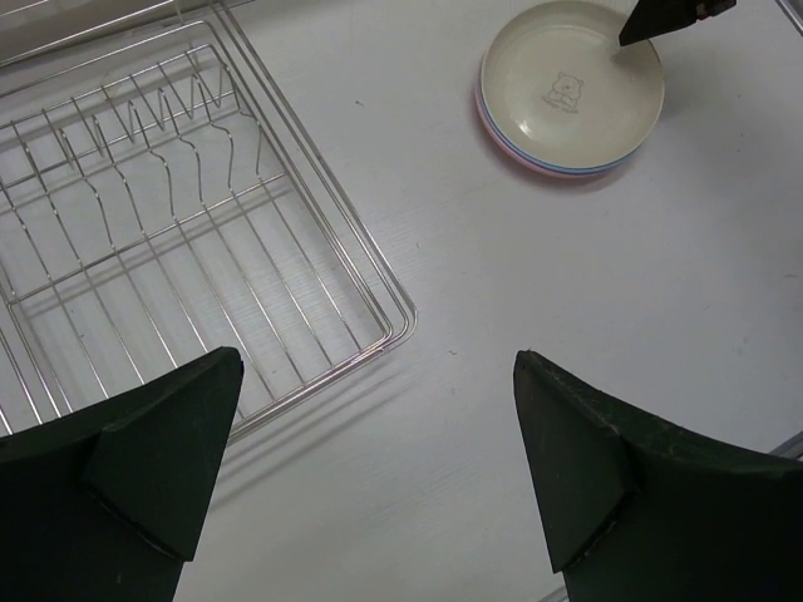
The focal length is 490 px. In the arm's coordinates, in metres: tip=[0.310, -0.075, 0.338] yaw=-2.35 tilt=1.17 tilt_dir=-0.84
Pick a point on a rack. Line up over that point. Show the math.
Rack: pixel (180, 225)
Where the gripper would land: (343, 420)
Offset right in the picture: about -0.166 m
Offset up in the picture: about 0.187 m
Picture right, in the arm's axes = (cos(yaw), sin(yaw)) = (cos(-2.35), sin(-2.35)) = (-0.703, -0.711)
Picture up, in the arm's axes = (-sin(yaw), cos(yaw)) = (0.711, -0.703)
Move = offset right * picture right + offset up * picture up = -0.166 * (-0.703, -0.711) + 0.187 * (0.711, -0.703) = (0.250, -0.013) m
Goal = tip + move = (0.310, -0.075) + (0.250, -0.013) = (0.560, -0.088) m
Length of the move = sqrt(0.250^2 + (-0.013)^2) = 0.250 m
Lined up before moving (within 0.02 m)? 0.250 >= 0.02, so no
